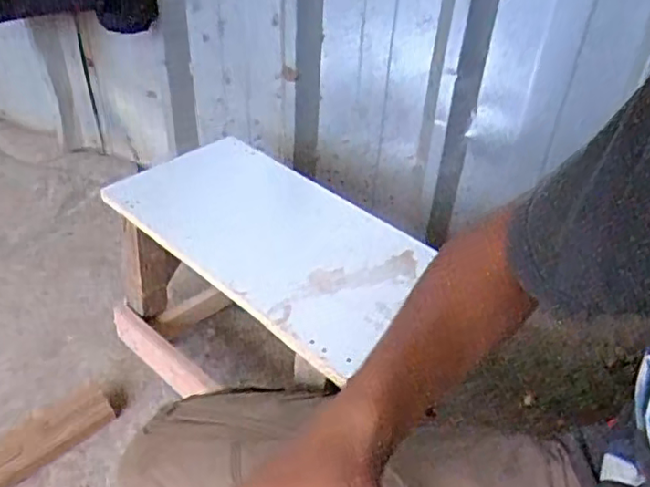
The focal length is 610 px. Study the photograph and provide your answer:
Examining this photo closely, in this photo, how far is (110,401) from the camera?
2.791 feet

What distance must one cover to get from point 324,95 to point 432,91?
0.190 m

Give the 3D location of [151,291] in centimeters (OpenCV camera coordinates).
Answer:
(-24.3, 6.7, 85.8)

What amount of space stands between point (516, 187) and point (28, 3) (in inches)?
30.85

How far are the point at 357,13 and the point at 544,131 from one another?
1.095ft

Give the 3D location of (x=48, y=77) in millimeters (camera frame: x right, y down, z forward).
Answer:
(-497, -298, 1110)

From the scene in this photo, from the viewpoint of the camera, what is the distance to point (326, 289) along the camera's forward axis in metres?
0.674

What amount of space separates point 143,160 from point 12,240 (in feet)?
1.074

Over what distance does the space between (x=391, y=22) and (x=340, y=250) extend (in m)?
0.417

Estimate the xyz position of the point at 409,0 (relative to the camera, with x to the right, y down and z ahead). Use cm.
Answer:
(12.5, -36.0, 91.3)

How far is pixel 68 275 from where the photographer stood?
105.6 centimetres

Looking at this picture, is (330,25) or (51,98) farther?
(51,98)

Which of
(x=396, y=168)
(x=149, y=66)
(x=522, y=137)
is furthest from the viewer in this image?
(x=149, y=66)

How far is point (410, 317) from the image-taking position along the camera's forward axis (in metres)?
0.435

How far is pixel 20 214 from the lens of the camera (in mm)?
1188

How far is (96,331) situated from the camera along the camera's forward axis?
0.950 m

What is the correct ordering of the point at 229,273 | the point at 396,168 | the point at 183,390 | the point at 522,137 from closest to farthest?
the point at 229,273, the point at 183,390, the point at 522,137, the point at 396,168

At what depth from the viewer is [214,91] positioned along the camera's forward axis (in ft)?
3.768

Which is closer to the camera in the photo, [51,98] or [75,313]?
[75,313]

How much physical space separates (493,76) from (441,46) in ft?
0.282

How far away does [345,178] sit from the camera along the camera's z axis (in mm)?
1053

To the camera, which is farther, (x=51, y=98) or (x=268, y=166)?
(x=51, y=98)

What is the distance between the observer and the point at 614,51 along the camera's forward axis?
78.8cm
